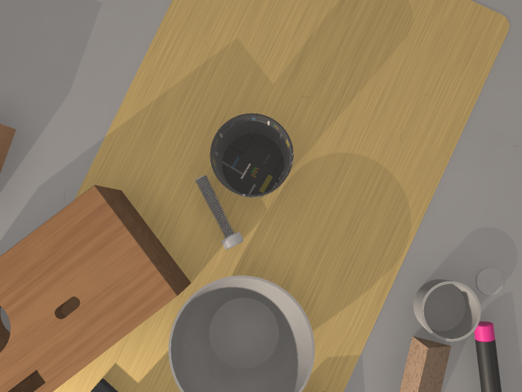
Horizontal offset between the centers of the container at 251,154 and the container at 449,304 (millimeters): 216
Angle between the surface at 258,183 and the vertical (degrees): 90
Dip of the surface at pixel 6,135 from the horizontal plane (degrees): 90
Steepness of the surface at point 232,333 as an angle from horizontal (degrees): 0
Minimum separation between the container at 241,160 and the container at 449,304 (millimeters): 158
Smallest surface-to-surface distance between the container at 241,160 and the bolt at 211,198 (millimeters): 11
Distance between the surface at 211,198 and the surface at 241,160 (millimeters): 46
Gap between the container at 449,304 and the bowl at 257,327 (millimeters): 102
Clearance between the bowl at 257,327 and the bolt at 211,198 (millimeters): 33
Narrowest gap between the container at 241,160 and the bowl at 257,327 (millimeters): 63
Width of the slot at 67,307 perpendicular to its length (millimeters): 10
